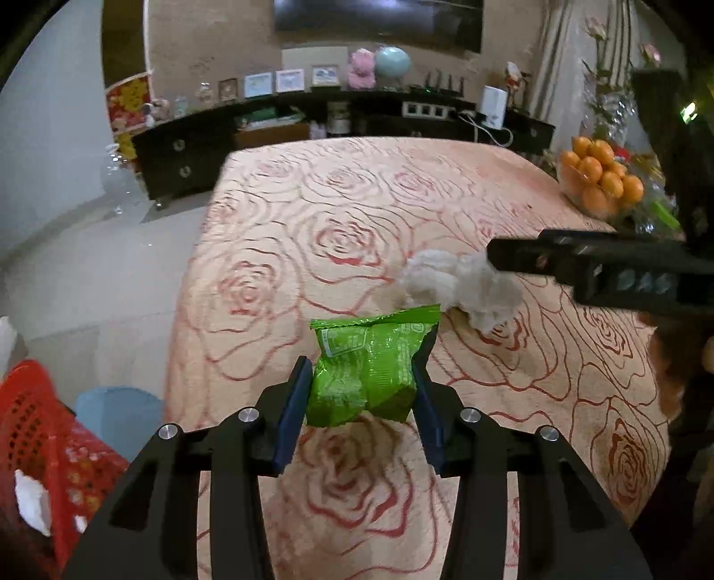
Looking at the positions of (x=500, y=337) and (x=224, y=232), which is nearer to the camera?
(x=500, y=337)

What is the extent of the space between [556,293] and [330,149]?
42.5 cm

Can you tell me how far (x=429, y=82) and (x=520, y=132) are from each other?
0.599m

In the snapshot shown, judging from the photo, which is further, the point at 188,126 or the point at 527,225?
the point at 188,126

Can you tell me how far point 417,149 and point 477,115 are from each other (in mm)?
1108

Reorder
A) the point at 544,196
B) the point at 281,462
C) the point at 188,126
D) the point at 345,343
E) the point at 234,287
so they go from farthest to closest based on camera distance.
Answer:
the point at 188,126, the point at 544,196, the point at 234,287, the point at 345,343, the point at 281,462

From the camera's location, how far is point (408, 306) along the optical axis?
18.2cm

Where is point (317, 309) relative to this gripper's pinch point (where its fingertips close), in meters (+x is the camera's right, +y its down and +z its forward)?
(-0.027, -0.026, 0.063)

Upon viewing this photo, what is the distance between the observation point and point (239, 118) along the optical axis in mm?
997

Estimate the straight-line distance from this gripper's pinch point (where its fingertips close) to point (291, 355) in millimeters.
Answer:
55

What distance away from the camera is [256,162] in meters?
0.406

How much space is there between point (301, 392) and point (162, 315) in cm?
81.8

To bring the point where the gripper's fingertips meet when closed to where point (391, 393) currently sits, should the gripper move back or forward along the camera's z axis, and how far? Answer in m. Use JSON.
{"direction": "back", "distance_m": 0.030}

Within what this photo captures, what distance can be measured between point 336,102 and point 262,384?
1.413 metres

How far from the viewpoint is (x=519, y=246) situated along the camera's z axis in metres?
0.116

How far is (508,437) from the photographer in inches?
2.68

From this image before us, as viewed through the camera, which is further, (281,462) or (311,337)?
(311,337)

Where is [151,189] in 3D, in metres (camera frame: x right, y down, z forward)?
(-1.016, -0.529, 1.004)

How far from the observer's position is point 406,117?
1.075 metres

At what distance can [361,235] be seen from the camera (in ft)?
0.838

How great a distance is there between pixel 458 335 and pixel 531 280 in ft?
0.370

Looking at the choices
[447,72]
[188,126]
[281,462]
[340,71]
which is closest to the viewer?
[281,462]

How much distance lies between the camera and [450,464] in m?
0.062

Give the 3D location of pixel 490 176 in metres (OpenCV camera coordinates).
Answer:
(0.227, -0.205, 0.401)

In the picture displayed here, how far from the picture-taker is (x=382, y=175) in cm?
36.3

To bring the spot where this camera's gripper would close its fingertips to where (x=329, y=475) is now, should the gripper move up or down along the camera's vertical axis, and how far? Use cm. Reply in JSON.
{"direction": "down", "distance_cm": 5.6}

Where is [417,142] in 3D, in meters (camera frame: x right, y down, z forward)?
(0.127, -0.328, 0.510)
